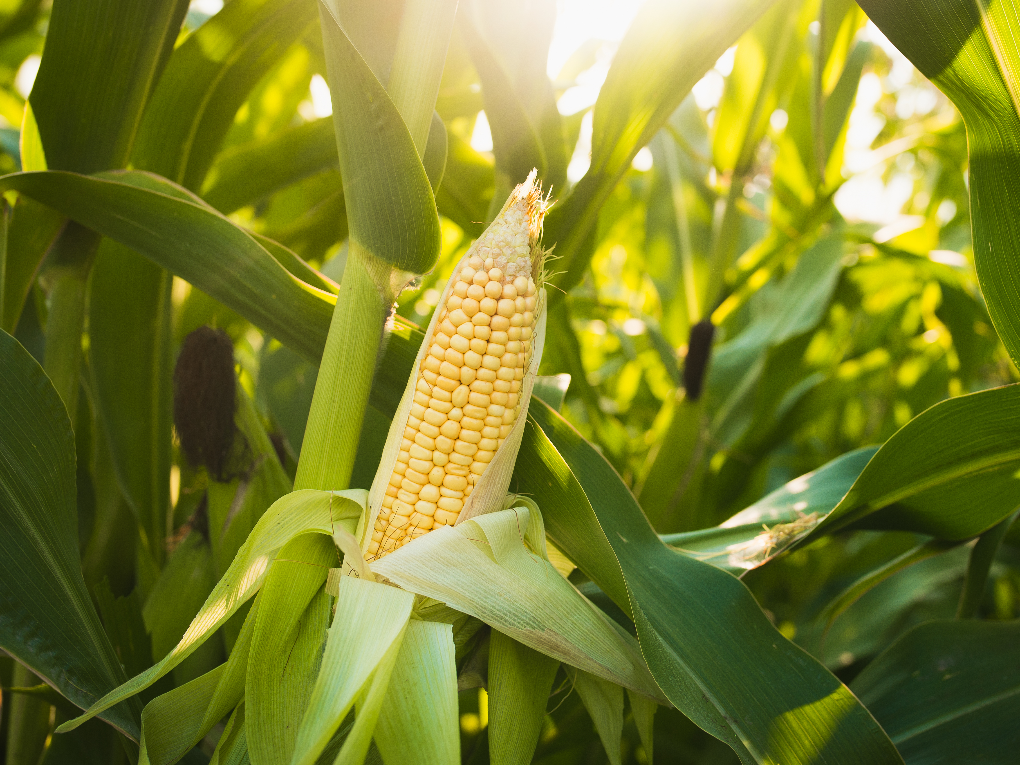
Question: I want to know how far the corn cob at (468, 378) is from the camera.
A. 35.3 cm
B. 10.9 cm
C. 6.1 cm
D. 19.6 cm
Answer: A.

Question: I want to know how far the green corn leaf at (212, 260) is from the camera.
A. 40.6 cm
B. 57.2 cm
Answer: A.

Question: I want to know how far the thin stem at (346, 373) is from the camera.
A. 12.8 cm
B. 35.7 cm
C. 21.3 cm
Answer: B.

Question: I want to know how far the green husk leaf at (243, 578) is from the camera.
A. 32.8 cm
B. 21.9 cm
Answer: A.

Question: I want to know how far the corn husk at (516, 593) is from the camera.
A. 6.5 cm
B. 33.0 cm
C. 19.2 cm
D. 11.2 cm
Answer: B.

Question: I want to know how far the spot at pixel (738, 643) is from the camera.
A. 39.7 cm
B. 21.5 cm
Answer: A.

